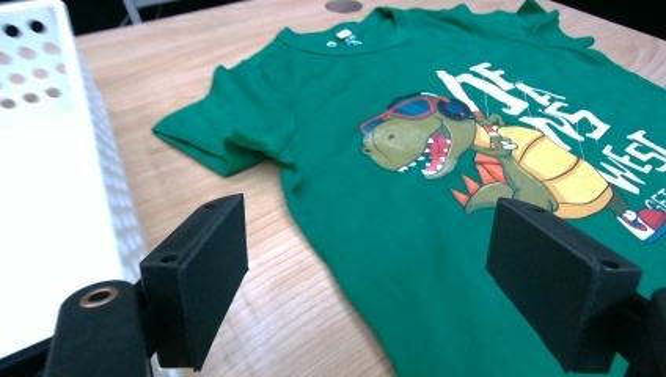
The estimated depth of the basket located at (55, 157) from the camera is 0.248 m.
By my estimate, the spot at (115, 145) is 0.243 m from the camera.
Looking at the spot at (605, 212) and the spot at (508, 340), the camera sits closer to the spot at (508, 340).
Of the spot at (451, 208) and the spot at (124, 241), the more remote from the camera is the spot at (451, 208).
The distance of the basket located at (55, 157) from the spot at (508, 340) is about 0.314 m.
